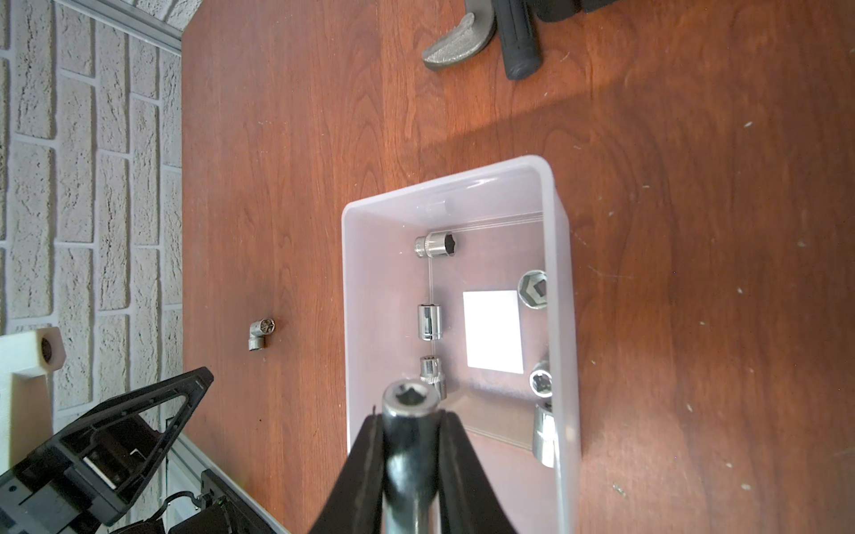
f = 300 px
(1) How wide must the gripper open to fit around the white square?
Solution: Approximately 3.4 centimeters.
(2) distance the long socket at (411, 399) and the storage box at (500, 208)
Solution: Estimated: 11.1 centimeters.
